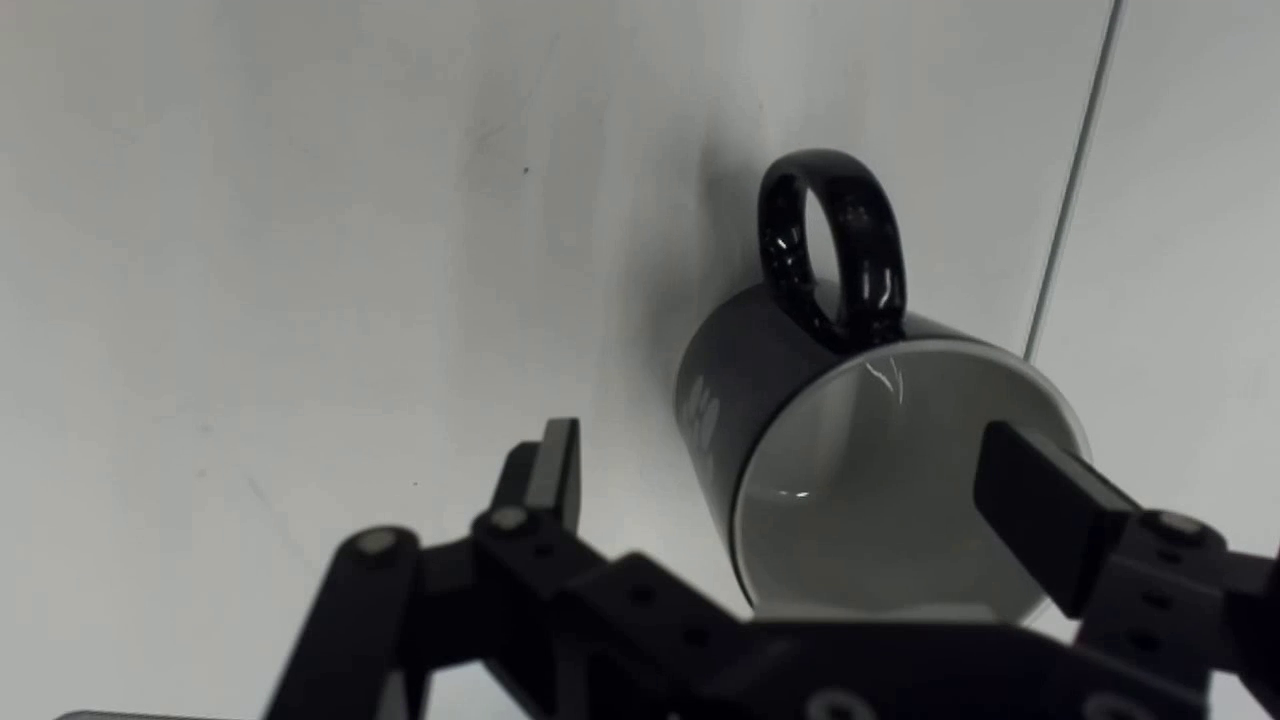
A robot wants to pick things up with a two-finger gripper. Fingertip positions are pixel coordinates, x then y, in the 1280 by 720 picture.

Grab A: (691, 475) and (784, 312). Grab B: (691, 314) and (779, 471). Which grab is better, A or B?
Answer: B

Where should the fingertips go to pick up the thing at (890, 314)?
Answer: [[656, 427], [892, 159]]

